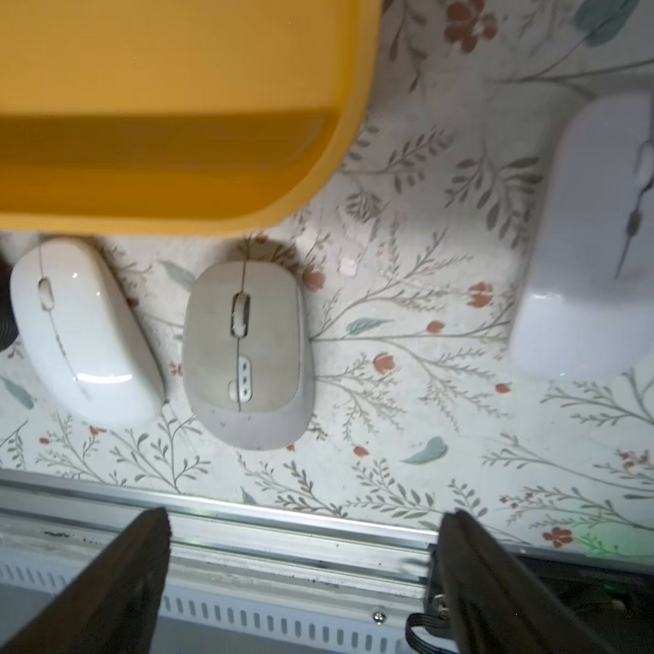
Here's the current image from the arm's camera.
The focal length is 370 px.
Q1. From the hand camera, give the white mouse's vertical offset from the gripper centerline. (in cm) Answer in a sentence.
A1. Seen from the wrist camera, the white mouse sits off the gripper axis vertically, at 5.1 cm up.

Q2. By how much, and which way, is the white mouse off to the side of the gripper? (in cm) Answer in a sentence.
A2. The lateral offset of the white mouse from the gripper fingertips is 11.7 cm to the right.

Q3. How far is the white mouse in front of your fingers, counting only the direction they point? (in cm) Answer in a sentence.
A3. Measured along the approach axis, the fingertips are short of the white mouse by 7.7 cm.

